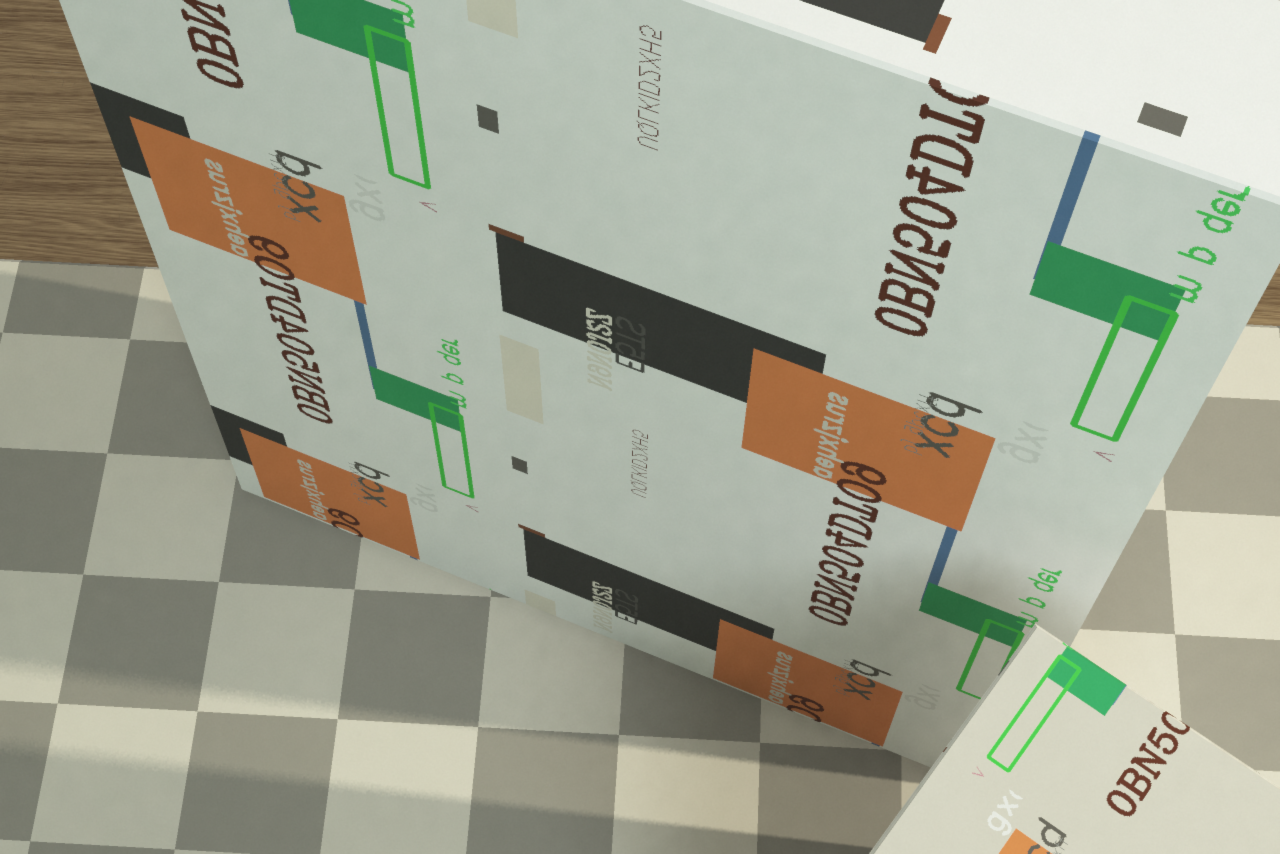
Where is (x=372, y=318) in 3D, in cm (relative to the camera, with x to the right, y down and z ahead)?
(-5.9, -2.4, 44.7)

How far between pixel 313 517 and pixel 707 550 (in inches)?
5.59

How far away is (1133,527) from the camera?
0.388 meters

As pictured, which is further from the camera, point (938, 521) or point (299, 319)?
point (299, 319)

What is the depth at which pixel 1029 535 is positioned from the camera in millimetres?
408

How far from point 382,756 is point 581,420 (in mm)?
140

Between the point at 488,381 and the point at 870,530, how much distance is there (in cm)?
9.1

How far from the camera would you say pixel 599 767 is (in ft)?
1.768

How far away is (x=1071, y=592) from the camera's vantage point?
421 millimetres

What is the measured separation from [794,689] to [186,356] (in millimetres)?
207

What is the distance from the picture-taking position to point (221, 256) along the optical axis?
1.481 ft

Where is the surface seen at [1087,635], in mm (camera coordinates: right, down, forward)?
(124, 58, 558)

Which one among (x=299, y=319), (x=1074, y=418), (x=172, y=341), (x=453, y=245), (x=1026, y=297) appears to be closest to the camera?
(x=1026, y=297)

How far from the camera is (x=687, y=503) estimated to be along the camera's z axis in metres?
0.461

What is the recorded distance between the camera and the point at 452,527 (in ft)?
1.750

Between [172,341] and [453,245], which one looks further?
[172,341]

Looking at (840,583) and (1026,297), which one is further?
(840,583)

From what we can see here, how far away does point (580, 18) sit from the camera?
1.061 feet

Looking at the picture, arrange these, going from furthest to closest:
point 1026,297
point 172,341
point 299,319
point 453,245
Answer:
point 172,341, point 299,319, point 453,245, point 1026,297

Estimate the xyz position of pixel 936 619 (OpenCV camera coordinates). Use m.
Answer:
(0.068, 0.044, 0.459)

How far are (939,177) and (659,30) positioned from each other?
5.0cm

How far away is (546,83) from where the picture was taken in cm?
34.3

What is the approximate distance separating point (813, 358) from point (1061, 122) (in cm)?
9.6
